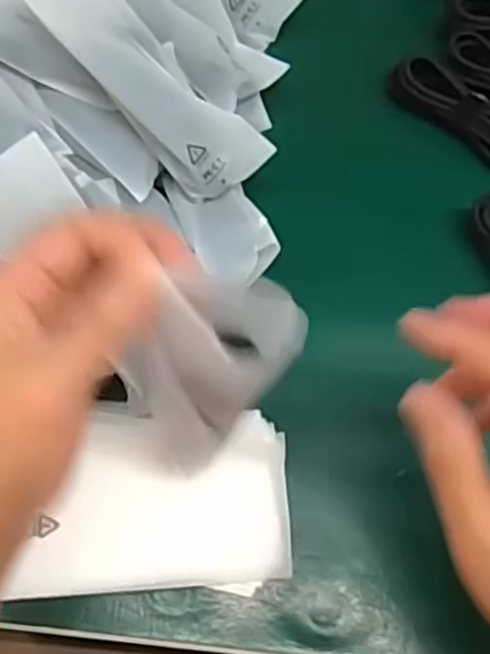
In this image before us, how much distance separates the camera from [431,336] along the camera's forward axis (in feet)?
0.892

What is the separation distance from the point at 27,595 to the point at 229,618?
100 millimetres

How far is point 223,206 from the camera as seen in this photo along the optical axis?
428 mm

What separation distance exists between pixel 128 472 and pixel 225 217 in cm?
15.4

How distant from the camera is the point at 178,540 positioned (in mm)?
374

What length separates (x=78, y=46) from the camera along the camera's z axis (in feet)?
1.241

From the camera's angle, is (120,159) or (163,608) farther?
(120,159)

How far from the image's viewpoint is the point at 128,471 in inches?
15.08

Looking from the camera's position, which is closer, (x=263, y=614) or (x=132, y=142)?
(x=263, y=614)

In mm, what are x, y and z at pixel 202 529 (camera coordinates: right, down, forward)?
(-22, 104, 376)

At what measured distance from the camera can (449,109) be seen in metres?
0.459

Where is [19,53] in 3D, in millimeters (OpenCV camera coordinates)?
(-123, -149, 388)

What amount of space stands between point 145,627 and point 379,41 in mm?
416

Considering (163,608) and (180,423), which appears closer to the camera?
(180,423)

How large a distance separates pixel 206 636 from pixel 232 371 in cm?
15.1

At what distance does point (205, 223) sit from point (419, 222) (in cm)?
18.7

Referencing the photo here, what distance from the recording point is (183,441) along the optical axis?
338 millimetres

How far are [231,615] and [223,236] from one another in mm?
200

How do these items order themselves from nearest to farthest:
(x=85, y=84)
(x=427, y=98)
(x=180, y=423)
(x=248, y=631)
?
(x=180, y=423) → (x=248, y=631) → (x=85, y=84) → (x=427, y=98)

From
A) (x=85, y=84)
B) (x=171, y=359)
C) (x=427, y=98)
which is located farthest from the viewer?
(x=427, y=98)

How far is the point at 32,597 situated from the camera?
0.354 meters

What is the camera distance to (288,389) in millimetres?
540

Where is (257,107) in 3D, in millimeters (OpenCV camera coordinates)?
(7, -136, 449)
